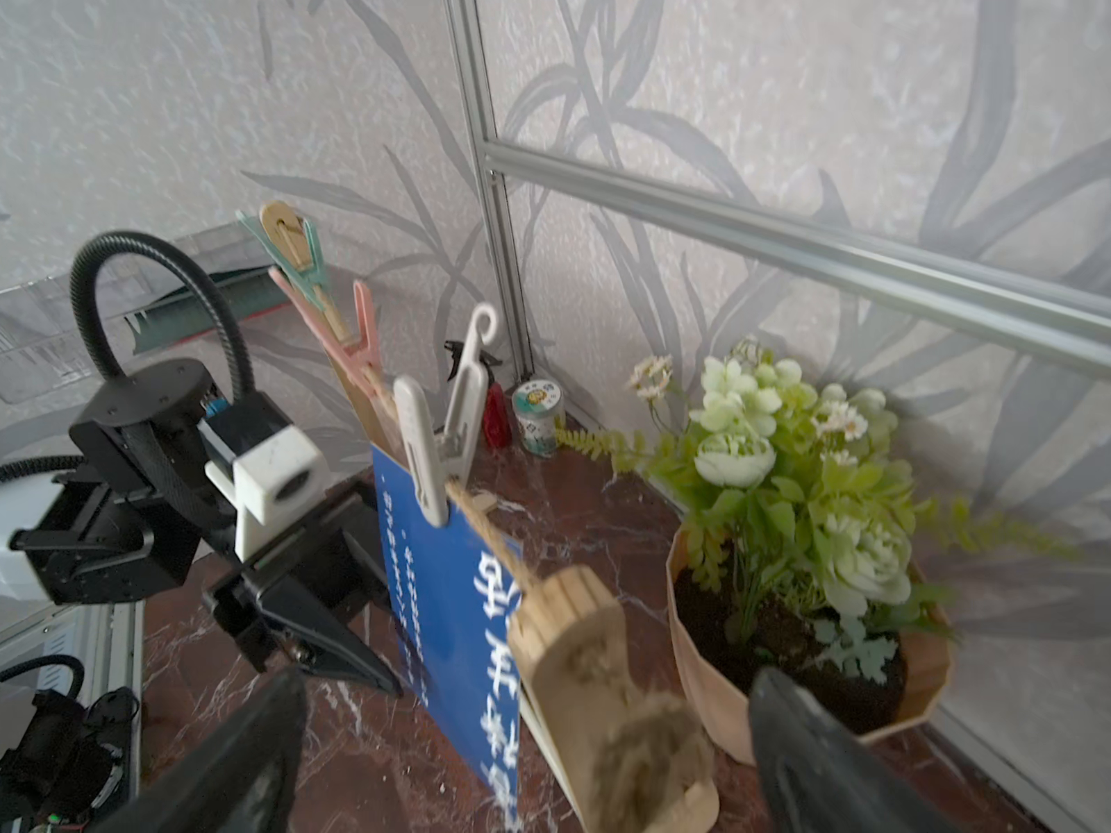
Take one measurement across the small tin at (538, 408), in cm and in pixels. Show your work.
Physical span ≈ 12.1 cm
Edge pixels: (534, 379), (545, 456)
Apparent span = √((545 − 534)² + (456 − 379)²) = 78 px
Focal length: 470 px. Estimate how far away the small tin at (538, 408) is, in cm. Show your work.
Depth = focal length × physical span ÷ apparent span = 470 × 12.1 ÷ 78 = 72.9 cm
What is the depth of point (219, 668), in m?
0.605
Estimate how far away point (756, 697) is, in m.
0.092
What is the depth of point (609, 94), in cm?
50.5
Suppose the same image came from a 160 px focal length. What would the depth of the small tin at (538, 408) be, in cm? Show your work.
Depth = focal length × physical span ÷ apparent span = 160 × 12.1 ÷ 78 = 24.8 cm
